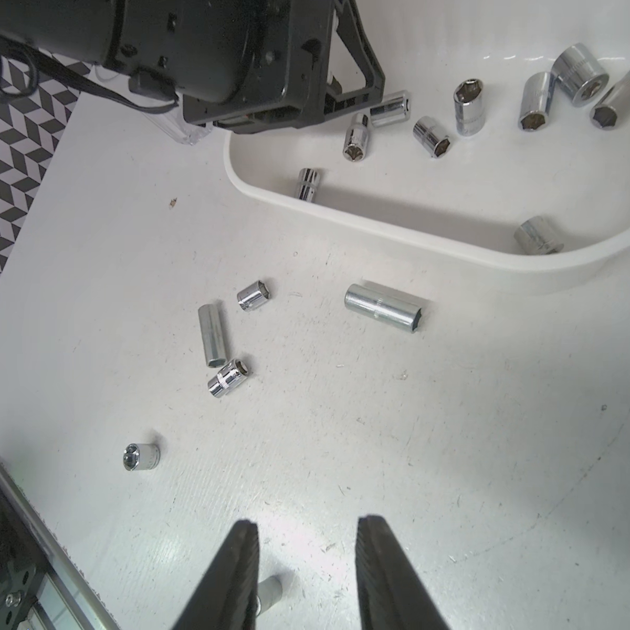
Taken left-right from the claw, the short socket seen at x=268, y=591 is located 10 millimetres to the left.
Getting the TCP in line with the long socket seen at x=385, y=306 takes 61 millimetres to the right and 2 millimetres up.
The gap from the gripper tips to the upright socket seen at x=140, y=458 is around 216 millimetres.
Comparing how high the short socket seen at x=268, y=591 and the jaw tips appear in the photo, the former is lower.
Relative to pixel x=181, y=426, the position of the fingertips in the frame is lower.
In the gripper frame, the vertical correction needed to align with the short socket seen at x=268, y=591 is 139 millimetres down.
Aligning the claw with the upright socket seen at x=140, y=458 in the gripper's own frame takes 111 millimetres to the left and 121 millimetres down.
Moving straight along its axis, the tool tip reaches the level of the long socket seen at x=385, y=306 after 137 millimetres.
